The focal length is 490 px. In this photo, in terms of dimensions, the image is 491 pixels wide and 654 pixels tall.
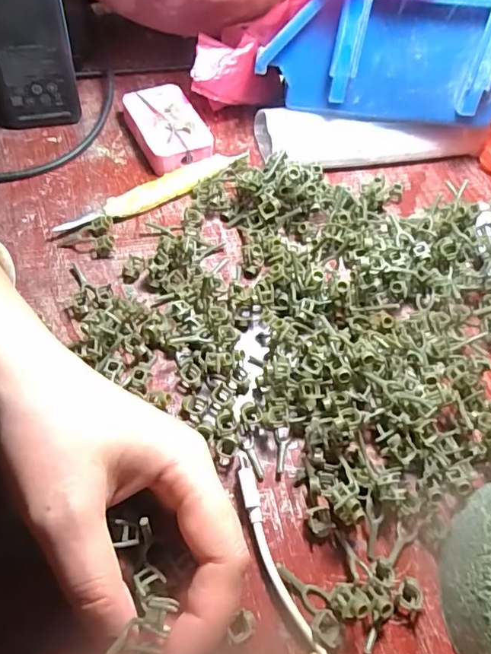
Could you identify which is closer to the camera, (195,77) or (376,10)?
(376,10)

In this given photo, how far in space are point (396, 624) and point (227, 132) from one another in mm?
333

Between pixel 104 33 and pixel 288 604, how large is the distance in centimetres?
44.0

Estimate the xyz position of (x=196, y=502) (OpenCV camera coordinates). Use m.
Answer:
(-0.018, 0.063, 0.176)

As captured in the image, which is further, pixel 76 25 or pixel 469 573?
pixel 76 25

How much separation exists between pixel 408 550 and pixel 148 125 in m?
0.31

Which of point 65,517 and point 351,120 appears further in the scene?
point 351,120

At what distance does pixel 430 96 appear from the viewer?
33.9cm

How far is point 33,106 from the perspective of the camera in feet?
1.11

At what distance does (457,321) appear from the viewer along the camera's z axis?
0.30 m

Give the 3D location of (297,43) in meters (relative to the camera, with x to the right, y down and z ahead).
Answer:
(0.032, -0.184, 0.318)

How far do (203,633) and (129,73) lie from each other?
0.40m

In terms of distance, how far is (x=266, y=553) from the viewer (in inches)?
8.96

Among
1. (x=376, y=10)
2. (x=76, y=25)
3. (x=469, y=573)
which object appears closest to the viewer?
(x=469, y=573)

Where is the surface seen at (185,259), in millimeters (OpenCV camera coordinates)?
(-38, -42, 300)

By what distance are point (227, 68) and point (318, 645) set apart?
0.35 meters

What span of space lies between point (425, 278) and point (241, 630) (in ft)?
0.70

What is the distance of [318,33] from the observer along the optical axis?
12.32 inches

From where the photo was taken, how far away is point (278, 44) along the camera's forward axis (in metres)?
0.32

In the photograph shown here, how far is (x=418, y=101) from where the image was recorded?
342 millimetres

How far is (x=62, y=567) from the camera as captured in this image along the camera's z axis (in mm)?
161

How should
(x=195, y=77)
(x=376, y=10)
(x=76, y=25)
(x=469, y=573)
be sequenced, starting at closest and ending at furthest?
(x=469, y=573), (x=376, y=10), (x=195, y=77), (x=76, y=25)

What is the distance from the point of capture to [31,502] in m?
0.16
